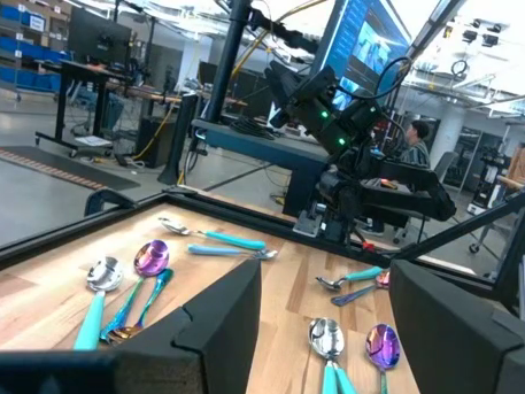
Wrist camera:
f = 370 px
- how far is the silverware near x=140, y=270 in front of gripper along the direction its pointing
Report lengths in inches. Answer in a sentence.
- It's 13.2 inches.
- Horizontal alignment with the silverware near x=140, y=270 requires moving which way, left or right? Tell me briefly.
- Left!
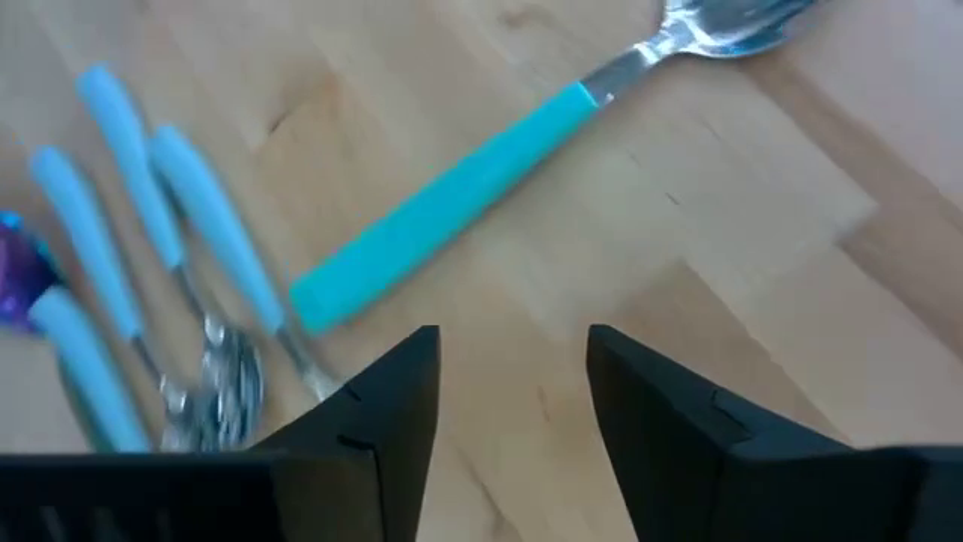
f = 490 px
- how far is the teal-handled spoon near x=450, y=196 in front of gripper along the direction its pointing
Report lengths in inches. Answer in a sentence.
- It's 1.9 inches.
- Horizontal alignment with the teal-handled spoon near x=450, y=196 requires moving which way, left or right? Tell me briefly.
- Left!
